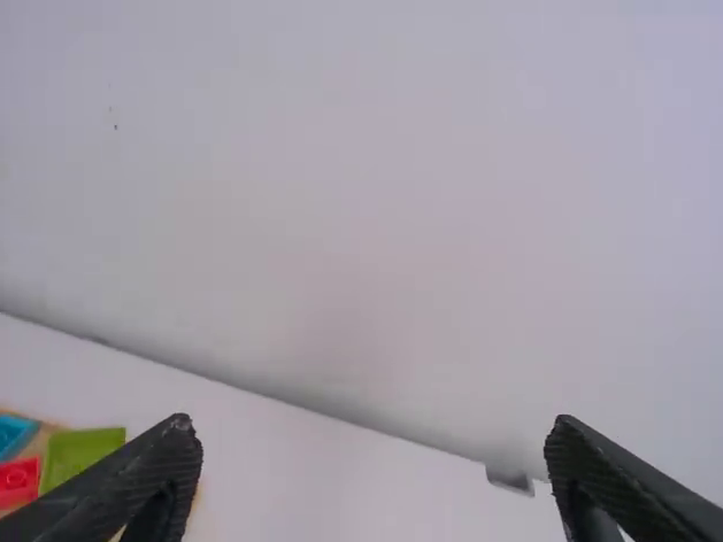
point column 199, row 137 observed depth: 47 cm
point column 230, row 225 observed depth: 52 cm
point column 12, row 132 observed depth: 50 cm
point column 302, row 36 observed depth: 42 cm
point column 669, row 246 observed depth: 47 cm
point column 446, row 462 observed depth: 58 cm
